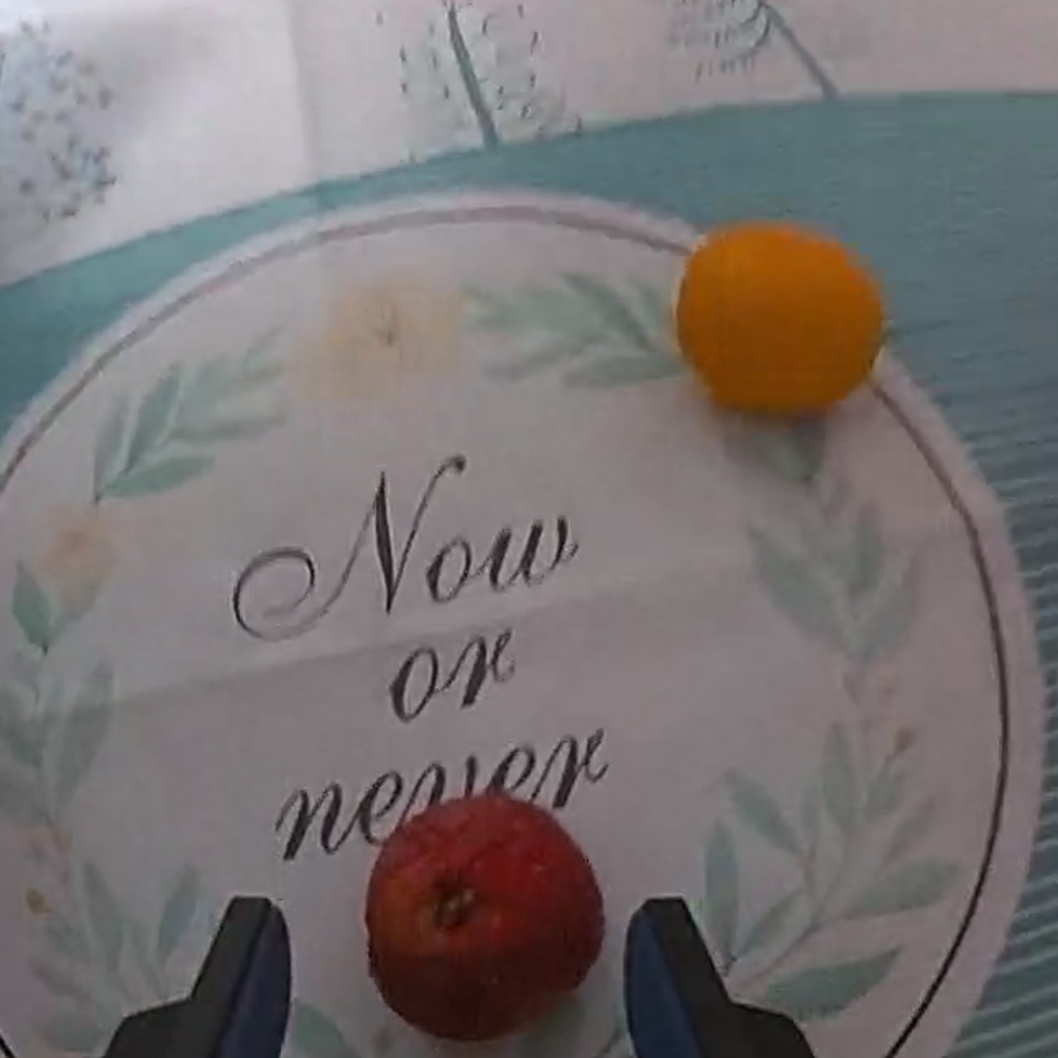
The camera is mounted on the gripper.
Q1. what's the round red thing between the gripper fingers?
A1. an apple

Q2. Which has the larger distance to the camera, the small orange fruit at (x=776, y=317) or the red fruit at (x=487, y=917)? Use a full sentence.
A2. Checking the small orange fruit at (x=776, y=317) against the red fruit at (x=487, y=917), the farther from the camera turns out to be the small orange fruit.

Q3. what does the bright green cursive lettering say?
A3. lettering is dark grey/black, not green; it says "Now or never"

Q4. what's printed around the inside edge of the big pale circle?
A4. There's a wreath of green leaves with a few pale flowers.

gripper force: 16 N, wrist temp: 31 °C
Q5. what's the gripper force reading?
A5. 16 N

